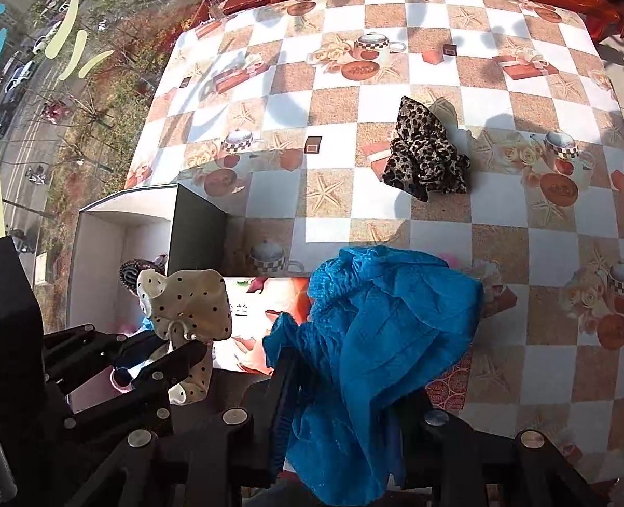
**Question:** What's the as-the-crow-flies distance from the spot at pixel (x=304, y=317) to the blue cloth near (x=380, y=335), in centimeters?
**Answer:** approximately 18.3 cm

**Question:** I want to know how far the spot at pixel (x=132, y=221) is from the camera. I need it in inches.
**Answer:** approximately 16.8 in

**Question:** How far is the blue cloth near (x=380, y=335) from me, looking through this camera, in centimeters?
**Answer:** approximately 9.1 cm

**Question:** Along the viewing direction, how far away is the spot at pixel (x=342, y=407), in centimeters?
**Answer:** approximately 9.5 cm

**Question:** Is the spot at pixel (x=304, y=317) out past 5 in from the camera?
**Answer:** yes

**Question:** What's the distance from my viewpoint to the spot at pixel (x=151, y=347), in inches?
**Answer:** approximately 7.5 in

